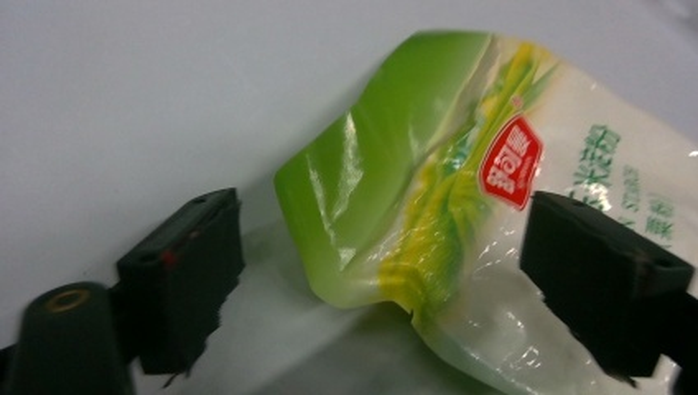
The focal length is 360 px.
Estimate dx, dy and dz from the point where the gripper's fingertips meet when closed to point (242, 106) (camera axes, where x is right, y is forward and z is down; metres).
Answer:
(-0.048, 0.017, -0.041)

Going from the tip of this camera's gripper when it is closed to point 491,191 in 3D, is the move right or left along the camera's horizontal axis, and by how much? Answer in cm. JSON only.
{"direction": "right", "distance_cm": 2.9}

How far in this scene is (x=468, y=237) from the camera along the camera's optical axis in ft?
0.29

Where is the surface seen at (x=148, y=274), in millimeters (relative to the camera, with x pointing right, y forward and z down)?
(-33, 59, 13)

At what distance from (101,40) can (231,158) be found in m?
0.07

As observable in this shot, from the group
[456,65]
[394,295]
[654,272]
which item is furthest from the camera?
[456,65]

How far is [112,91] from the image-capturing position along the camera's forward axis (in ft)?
0.39

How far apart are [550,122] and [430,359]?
94 millimetres

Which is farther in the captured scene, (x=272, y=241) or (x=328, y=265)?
(x=272, y=241)

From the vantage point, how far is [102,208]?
0.10 m

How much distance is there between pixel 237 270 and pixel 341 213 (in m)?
0.03

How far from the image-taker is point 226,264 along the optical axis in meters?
0.08

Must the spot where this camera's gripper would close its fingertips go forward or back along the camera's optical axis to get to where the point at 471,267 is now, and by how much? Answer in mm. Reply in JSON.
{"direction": "back", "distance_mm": 26}

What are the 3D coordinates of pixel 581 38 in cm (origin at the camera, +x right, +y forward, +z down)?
(14.5, 22.1, -10.0)

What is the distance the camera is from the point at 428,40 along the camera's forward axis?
0.14 m

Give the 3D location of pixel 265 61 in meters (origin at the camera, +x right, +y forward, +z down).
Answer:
(-0.034, 0.144, -0.055)

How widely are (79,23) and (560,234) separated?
0.17 m

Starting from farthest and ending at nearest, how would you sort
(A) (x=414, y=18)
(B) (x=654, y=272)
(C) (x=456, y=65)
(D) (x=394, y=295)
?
(A) (x=414, y=18) → (C) (x=456, y=65) → (D) (x=394, y=295) → (B) (x=654, y=272)

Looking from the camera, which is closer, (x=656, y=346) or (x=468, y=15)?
(x=656, y=346)

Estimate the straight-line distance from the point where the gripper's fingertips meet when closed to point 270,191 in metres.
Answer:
0.04

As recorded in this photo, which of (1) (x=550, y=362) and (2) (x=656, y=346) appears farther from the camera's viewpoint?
(1) (x=550, y=362)

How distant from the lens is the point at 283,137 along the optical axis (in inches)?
5.04

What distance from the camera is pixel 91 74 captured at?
12.0 cm

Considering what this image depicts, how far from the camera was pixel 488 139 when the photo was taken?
0.11m

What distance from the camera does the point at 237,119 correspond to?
127 millimetres

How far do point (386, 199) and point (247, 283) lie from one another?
47 mm

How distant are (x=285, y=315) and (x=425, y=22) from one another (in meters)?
0.16
